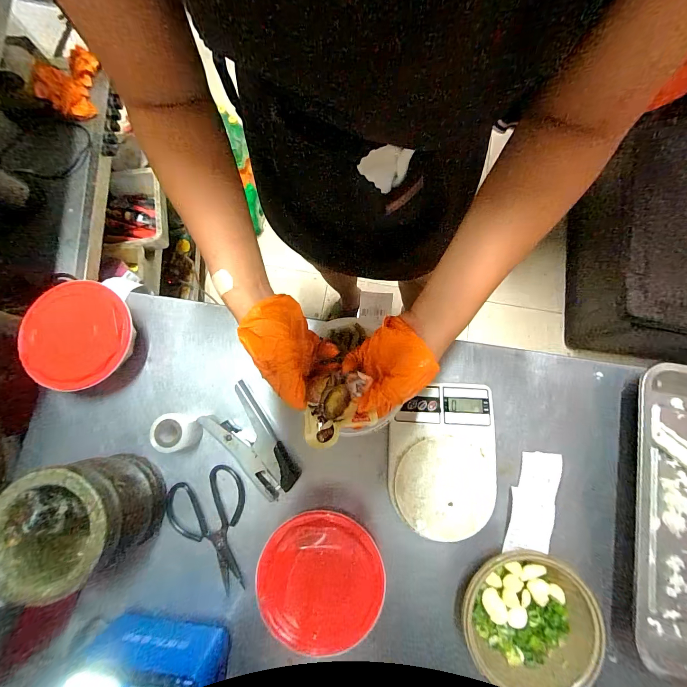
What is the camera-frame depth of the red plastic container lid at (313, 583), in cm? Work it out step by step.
Edge pixels: (320, 509), (320, 657)
Actual size parallel to the image plane ≈ 18.9 cm
Size in pixels = 657 - 509 = 148 px
Focal length ≈ 330 px
Depth = focal length · actual size / size in pixels = 330 · 18.9 / 148 = 42.1 cm
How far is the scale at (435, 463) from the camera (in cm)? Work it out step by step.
Edge pixels: (442, 383), (442, 542)
Actual size parallel to the image plane ≈ 23.4 cm
Size in pixels = 542 - 383 = 159 px
Depth = focal length · actual size / size in pixels = 330 · 23.4 / 159 = 48.6 cm
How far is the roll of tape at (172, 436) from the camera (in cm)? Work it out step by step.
Edge pixels: (149, 433), (202, 433)
Actual size parallel to the image plane ≈ 8.0 cm
Size in pixels = 202 - 149 = 53 px
Depth = focal length · actual size / size in pixels = 330 · 8.0 / 53 = 49.8 cm
